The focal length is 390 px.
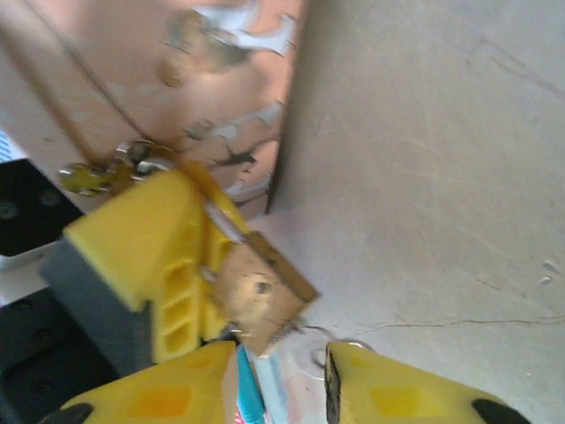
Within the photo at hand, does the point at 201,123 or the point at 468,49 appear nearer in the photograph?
the point at 468,49

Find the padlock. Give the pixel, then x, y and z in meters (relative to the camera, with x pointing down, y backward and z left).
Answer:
[258, 296], at (0.023, -0.105, 0.006)

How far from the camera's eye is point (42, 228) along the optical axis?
0.16 m

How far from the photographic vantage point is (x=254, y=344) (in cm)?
11.0

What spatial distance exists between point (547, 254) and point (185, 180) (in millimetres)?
92

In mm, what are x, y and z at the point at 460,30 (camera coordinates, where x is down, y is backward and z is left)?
(-39, -83, -38)

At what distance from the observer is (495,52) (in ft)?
0.25

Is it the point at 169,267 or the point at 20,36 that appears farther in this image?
the point at 169,267

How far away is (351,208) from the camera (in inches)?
5.84

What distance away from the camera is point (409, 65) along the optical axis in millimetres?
99

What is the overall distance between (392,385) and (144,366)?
0.08 metres

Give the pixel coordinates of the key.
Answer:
[301,327]

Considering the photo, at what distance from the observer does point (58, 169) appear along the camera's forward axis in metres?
0.12

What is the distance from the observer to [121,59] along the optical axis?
0.10 metres

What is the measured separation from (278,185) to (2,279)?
5.34 inches

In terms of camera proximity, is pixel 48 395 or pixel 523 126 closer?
pixel 523 126

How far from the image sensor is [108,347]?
4.74 inches

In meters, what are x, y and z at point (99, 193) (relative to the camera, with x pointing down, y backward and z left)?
(-0.006, -0.126, 0.061)

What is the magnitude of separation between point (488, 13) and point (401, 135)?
3.8 cm
